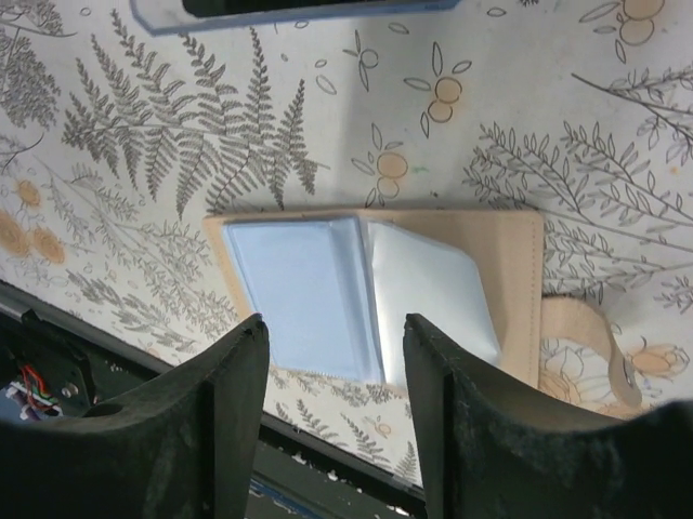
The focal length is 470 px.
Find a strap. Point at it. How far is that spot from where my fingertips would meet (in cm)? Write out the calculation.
Where the fingertips would meet: at (335, 322), depth ≈ 14.9 cm
Strap: at (574, 321), depth ≈ 19.3 cm
Ahead = object depth − fingertip depth = 19.3 − 14.9 = 4.4 cm
Right of the fingertips ≈ 9.9 cm
Down from the fingertips ≈ 0.5 cm
Straight-line distance = √(ahead² + right² + down²) = √(4.4² + 9.9² + 0.5²) = 10.8 cm
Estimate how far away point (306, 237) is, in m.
0.214
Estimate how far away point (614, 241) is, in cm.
17.1
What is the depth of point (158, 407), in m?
0.076
